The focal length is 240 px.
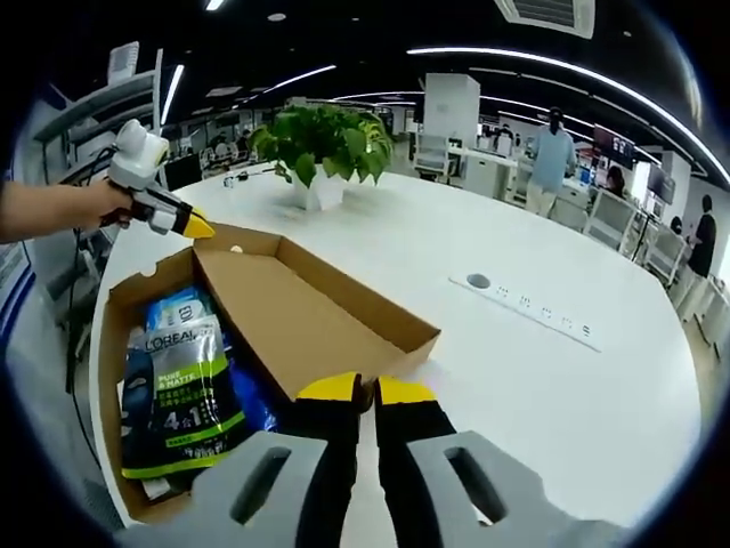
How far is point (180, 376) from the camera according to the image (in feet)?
0.462

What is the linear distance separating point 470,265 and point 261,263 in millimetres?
346

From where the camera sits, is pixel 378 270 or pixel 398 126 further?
pixel 398 126

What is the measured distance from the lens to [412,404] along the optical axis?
0.079 meters

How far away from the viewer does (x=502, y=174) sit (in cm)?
253.1

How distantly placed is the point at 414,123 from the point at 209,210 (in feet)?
19.114

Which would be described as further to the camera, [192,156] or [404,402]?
[192,156]

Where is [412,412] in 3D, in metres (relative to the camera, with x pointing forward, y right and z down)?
(0.073, 0.016, 0.050)

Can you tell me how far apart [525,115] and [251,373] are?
7.095 meters

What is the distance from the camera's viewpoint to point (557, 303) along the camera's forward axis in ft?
1.020

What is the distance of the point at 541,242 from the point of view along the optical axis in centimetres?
50.3

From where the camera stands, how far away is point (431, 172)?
116.25 inches

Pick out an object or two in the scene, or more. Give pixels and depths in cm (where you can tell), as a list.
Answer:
- potted green plant (325, 143): 49.2 cm
- socket strip (526, 306): 31.0 cm
- open cardboard shoe box (114, 331)

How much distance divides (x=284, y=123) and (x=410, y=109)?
19.982 ft

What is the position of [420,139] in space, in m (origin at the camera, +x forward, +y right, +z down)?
(2.867, 0.729, -1.763)

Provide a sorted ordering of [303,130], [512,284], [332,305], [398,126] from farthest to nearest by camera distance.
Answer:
[398,126] > [303,130] > [512,284] > [332,305]

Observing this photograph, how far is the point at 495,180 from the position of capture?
8.157 feet

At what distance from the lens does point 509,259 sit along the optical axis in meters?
0.425
